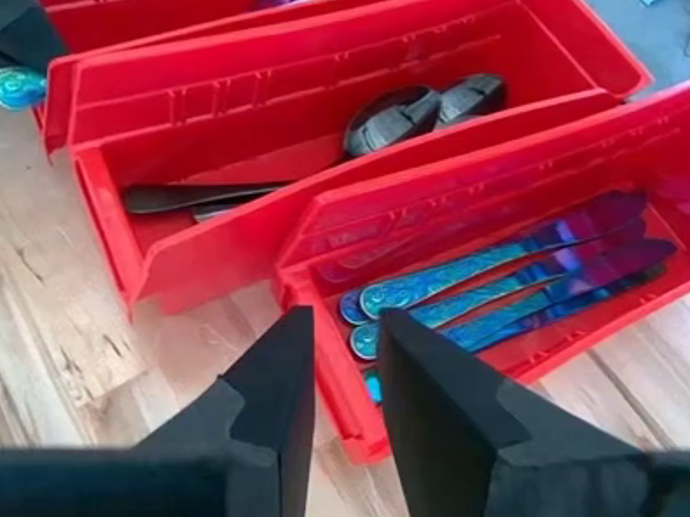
Q: I'm trying to tell which is farther from the camera, pixel x=423, y=95 or pixel x=30, y=484.
A: pixel x=423, y=95
Q: How far does pixel x=502, y=152 lie from the point of view of this shot? Use centimeters. Leave out the unit.
A: 27.0
Q: Camera distance of pixel x=198, y=248? Use centimeters. Leave out the unit.
A: 23.4
Q: How much more depth does pixel x=573, y=170 have than pixel x=107, y=149? Use centimeters. Leave out the unit.
A: 5.9
Q: Distance between pixel x=502, y=152 and pixel x=385, y=479 please
Use centimeters. Leave out the unit.
A: 17.0
Q: Estimate how far from the lens pixel x=385, y=479 is. Use centimeters. Leave out the unit.
A: 29.0
Q: how far apart pixel x=573, y=170 and pixel x=423, y=95
Use centimeters. Leave out the unit.
A: 9.8
Q: What's the as-the-crow-flies distance from pixel x=198, y=248 to pixel x=107, y=149? Use centimeters. Leave out the unit.
A: 9.2
